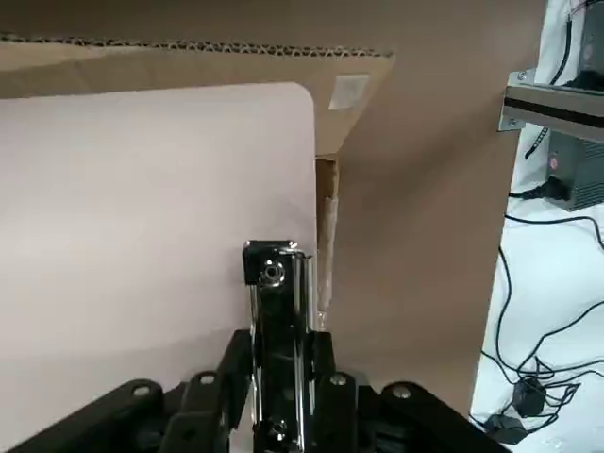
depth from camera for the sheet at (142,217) Around 5.6 in.
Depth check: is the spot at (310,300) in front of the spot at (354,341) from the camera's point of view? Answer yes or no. yes
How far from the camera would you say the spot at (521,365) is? I'd estimate 30.0 in.
